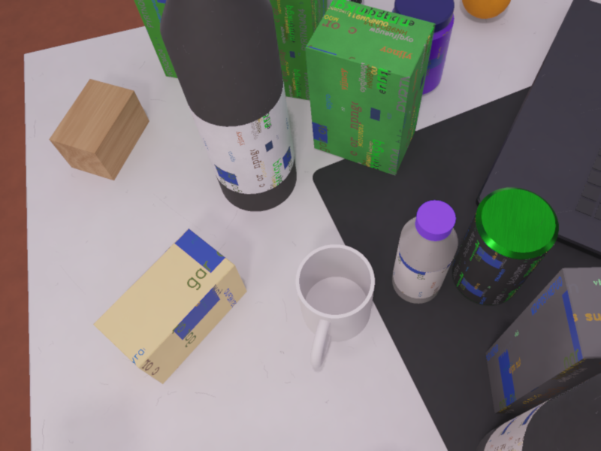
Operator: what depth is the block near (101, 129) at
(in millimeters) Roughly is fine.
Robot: 613 millimetres
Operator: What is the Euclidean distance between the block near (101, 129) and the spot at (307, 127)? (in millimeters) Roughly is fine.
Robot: 233 millimetres
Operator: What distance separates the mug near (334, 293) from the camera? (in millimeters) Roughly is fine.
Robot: 565 millimetres
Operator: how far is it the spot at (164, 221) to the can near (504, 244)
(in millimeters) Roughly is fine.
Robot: 360 millimetres
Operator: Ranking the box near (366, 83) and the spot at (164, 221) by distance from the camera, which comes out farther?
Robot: the spot at (164, 221)
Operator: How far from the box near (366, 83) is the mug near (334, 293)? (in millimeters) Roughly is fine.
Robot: 207 millimetres
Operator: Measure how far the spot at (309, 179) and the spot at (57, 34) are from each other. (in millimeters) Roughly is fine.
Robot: 1548 millimetres
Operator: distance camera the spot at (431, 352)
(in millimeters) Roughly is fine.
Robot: 534 millimetres
